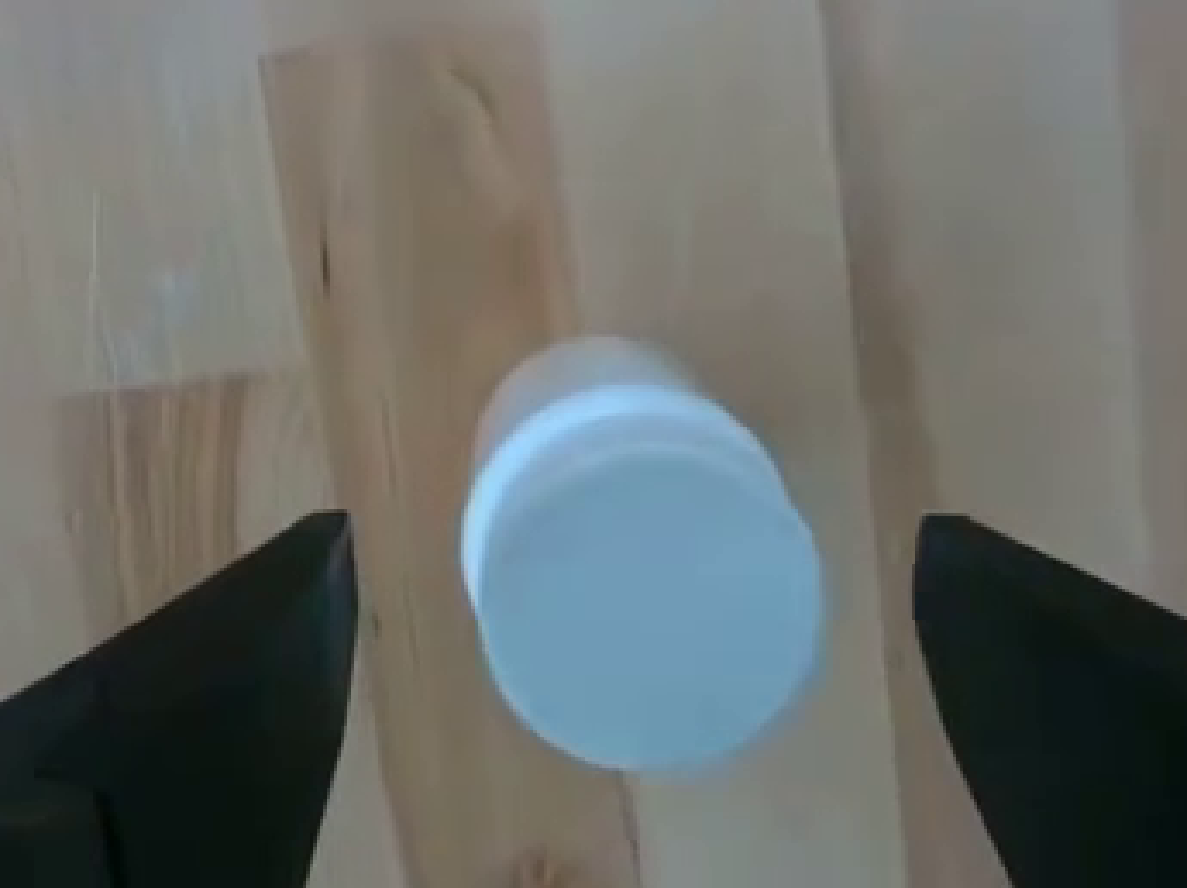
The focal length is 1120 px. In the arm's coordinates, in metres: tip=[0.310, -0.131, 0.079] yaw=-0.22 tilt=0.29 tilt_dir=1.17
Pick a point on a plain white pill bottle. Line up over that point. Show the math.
Plain white pill bottle: pixel (641, 559)
Going straight down, the gripper lands at: (636, 552)
Offset right in the image ≈ 0.000 m
Offset up in the image ≈ 0.000 m
Image right, in the arm's axes = (cos(yaw), sin(yaw)) = (cos(-0.22), sin(-0.22)) = (0.976, -0.218)
Image up, in the arm's axes = (-sin(yaw), cos(yaw)) = (0.218, 0.976)
Move = offset right × image right + offset up × image up = 0.000 × (0.976, -0.218) + 0.000 × (0.218, 0.976) = (0.000, 0.000) m
Goal = tip + move = (0.310, -0.131) + (0.000, 0.000) = (0.310, -0.131) m
Distance to move = √(0.000² + 0.000²) = 0.000 m
Already lined up (within 0.02 m)? 0.000 < 0.02, so yes
